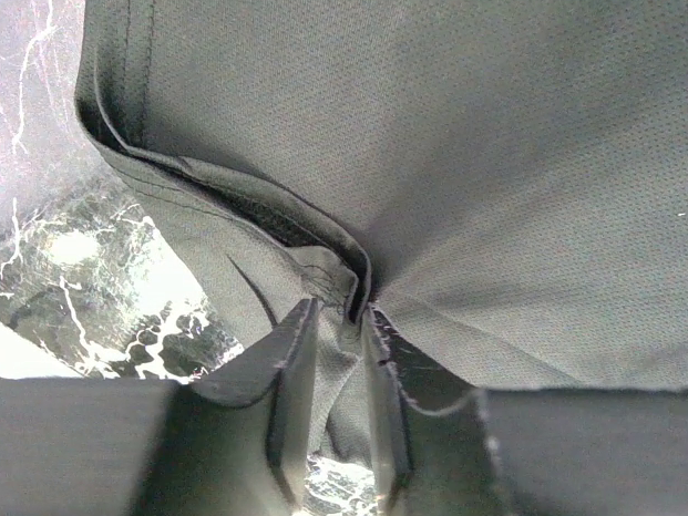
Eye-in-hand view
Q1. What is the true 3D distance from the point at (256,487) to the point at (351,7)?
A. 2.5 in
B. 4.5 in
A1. B. 4.5 in

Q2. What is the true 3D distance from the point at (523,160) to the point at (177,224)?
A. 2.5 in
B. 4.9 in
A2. B. 4.9 in

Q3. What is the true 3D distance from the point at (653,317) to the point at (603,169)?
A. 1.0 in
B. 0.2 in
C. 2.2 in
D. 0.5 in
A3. C. 2.2 in

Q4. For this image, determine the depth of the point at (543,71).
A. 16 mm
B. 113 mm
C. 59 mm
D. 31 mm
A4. B. 113 mm

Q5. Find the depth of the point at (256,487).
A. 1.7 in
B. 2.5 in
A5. B. 2.5 in

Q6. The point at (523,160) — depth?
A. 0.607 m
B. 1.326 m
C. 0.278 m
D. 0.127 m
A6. D. 0.127 m

